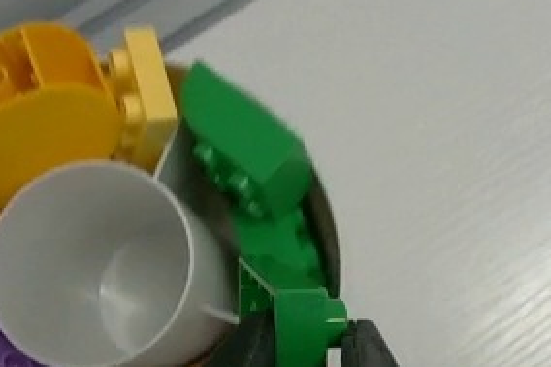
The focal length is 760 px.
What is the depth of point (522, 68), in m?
0.345
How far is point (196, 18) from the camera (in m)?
0.372
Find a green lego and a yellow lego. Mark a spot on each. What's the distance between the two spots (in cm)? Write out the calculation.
Green lego: at (253, 160), depth ~ 22.0 cm
Yellow lego: at (8, 107), depth ~ 21.0 cm
Difference across the image ~ 6.8 cm
Depth difference = 22.0 - 21.0 = 1.0 cm
Straight-line distance = sqrt(difference across the image**2 + depth difference**2) = sqrt(6.8**2 + 1.0**2) = 6.9 cm
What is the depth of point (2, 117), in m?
0.212
